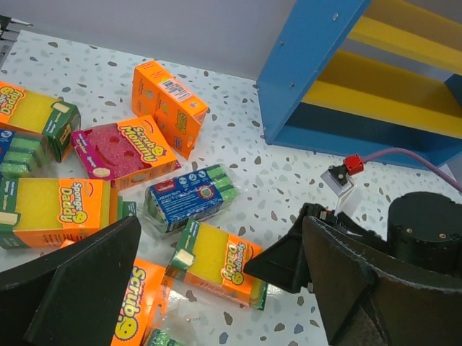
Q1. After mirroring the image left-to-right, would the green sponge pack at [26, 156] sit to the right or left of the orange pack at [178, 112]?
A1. right

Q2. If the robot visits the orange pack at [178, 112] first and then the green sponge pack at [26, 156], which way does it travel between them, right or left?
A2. left

